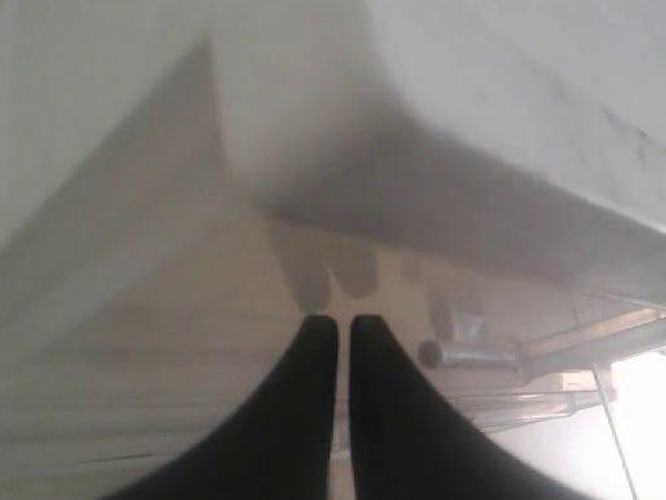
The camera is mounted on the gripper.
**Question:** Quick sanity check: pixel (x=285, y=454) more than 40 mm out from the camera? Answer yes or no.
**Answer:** Yes.

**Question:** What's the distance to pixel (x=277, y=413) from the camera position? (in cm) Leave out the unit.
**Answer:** 8.1

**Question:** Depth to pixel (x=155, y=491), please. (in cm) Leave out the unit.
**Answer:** 6.2

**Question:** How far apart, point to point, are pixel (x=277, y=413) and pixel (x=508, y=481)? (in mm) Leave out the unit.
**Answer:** 30

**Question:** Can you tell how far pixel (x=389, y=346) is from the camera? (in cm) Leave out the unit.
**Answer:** 10.0

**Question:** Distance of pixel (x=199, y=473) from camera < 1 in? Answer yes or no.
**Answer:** No.

